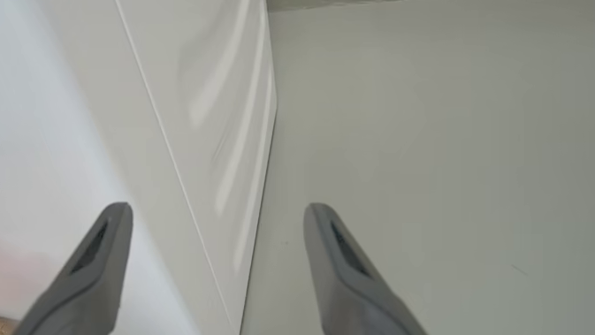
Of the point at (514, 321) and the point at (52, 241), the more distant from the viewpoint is the point at (514, 321).
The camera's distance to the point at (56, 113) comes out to 159 millimeters.
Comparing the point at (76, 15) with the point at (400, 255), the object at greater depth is the point at (400, 255).
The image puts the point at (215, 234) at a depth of 352 millimeters.
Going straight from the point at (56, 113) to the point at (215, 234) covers 210 millimeters.
